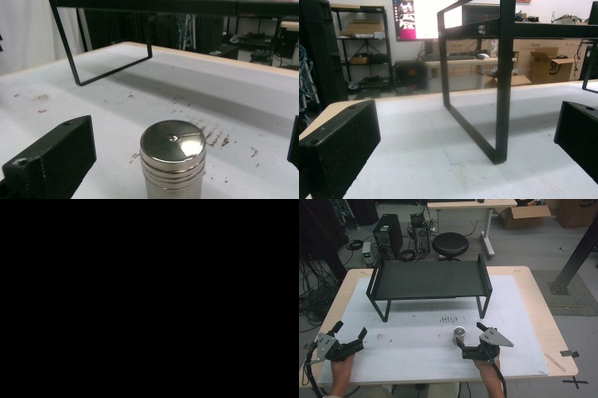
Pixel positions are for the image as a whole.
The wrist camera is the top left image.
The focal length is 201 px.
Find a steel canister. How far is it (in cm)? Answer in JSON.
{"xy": [173, 168], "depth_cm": 11.0}
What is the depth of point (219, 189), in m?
0.18
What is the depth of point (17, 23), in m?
1.36
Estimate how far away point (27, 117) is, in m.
0.29
